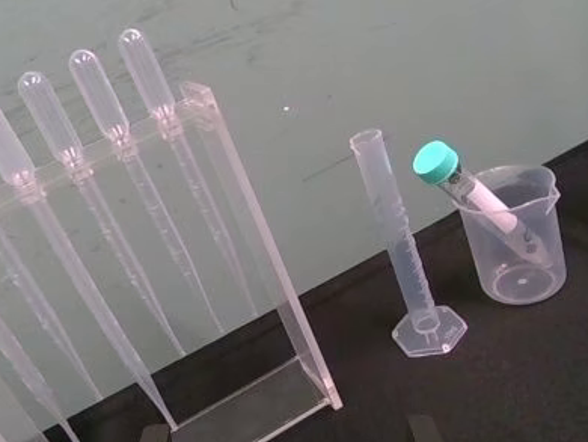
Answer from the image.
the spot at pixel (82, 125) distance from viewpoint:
56 cm
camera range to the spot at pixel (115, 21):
55 cm
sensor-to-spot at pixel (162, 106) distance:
27 cm
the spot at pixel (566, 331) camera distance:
30 cm
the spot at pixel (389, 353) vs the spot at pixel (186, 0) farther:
the spot at pixel (186, 0)
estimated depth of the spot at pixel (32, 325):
59 cm
